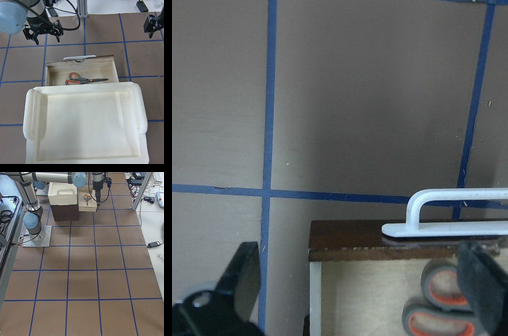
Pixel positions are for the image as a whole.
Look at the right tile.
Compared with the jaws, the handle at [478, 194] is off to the right.
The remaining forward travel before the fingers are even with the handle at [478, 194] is 11 cm.
